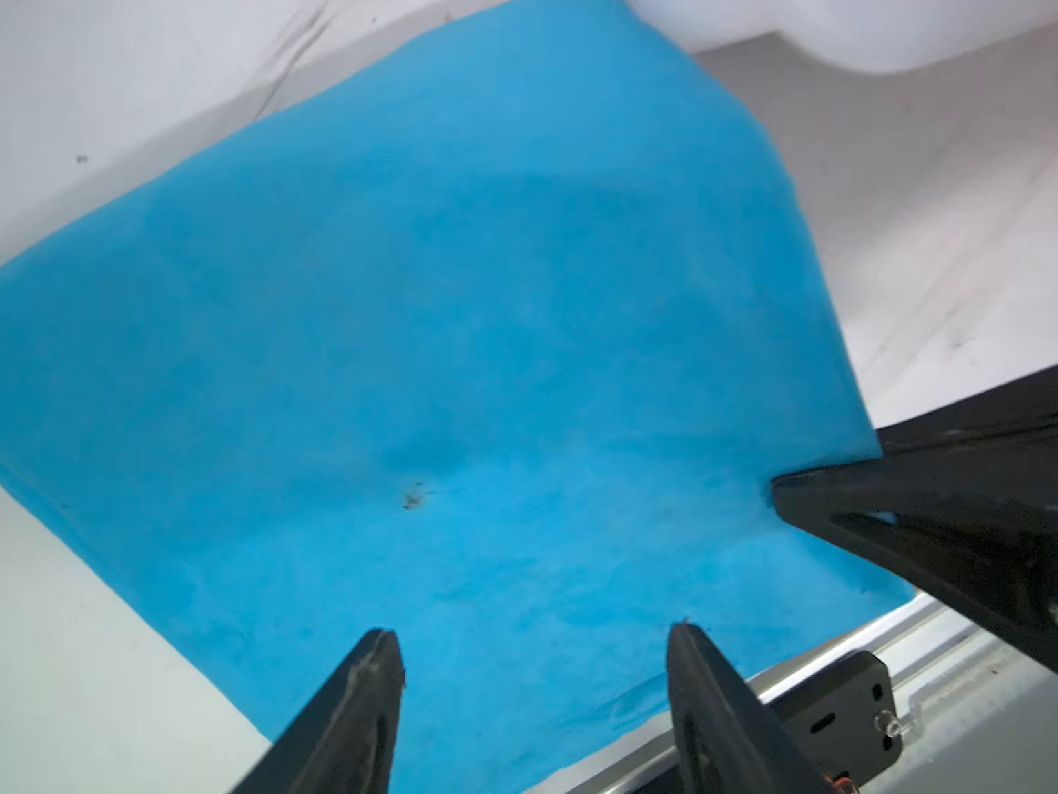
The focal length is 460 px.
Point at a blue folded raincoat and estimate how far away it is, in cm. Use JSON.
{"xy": [409, 310], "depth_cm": 13.5}
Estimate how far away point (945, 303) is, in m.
0.22
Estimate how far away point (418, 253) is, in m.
0.13
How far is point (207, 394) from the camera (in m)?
0.13
